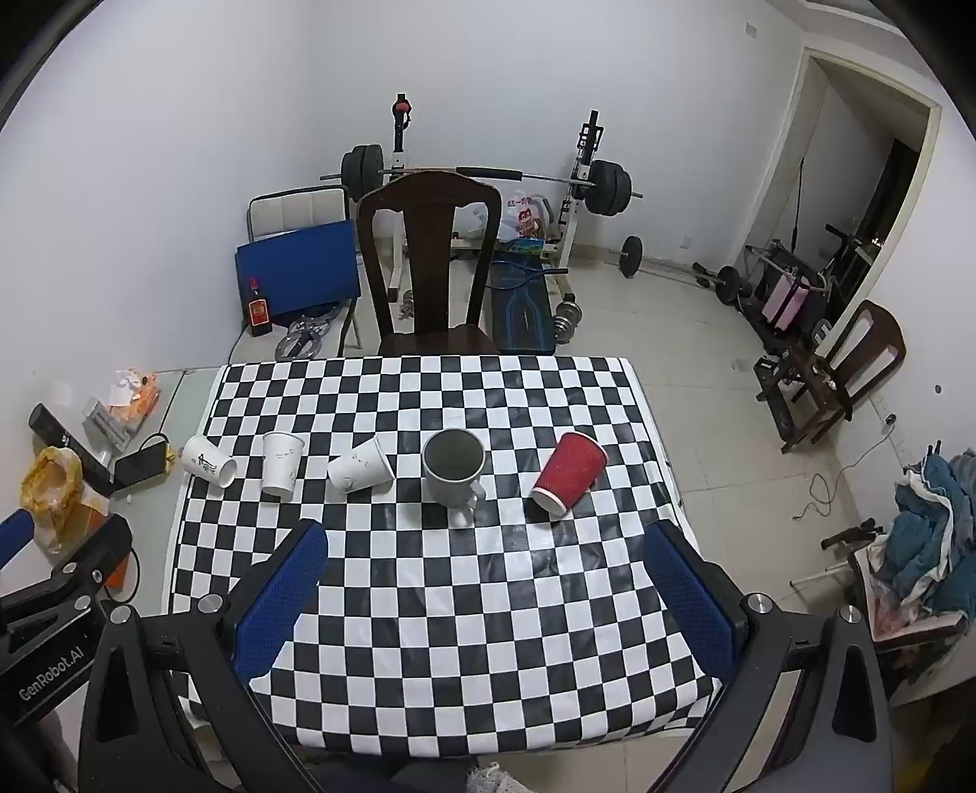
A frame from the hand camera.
Suppose the white paper cup @ (201, 458) gets packed so it sits right over the mug @ (452, 458). In the photo, does the white paper cup @ (201, 458) move right or left?
right
Working right-to-left across the frame, which of the mug @ (452, 458) and the white paper cup @ (201, 458) gets handled last, the white paper cup @ (201, 458) or the mug @ (452, 458)?
the white paper cup
